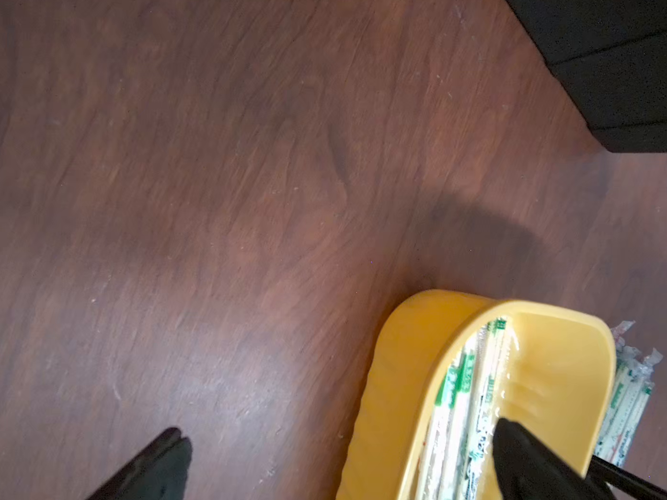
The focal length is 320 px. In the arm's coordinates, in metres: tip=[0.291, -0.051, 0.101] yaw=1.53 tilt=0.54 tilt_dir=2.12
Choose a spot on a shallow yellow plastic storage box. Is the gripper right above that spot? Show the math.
Shallow yellow plastic storage box: pixel (558, 371)
Where the gripper would land: (275, 321)
Offset right in the image ≈ 0.196 m
Offset up in the image ≈ -0.060 m
Image right, in the arm's axes = (cos(yaw), sin(yaw)) = (cos(1.53), sin(1.53)) = (0.041, 0.999)
Image up, in the arm's axes = (-sin(yaw), cos(yaw)) = (-0.999, 0.041)
Move = offset right * image right + offset up * image up = 0.196 * (0.041, 0.999) + (-0.060) * (-0.999, 0.041) = (0.068, 0.193) m
Target = tip + move = (0.291, -0.051) + (0.068, 0.193) = (0.359, 0.142) m
Length of the move = sqrt(0.068^2 + 0.193^2) = 0.205 m
Lined up (within 0.02 m)? 0.205 >= 0.02, so no
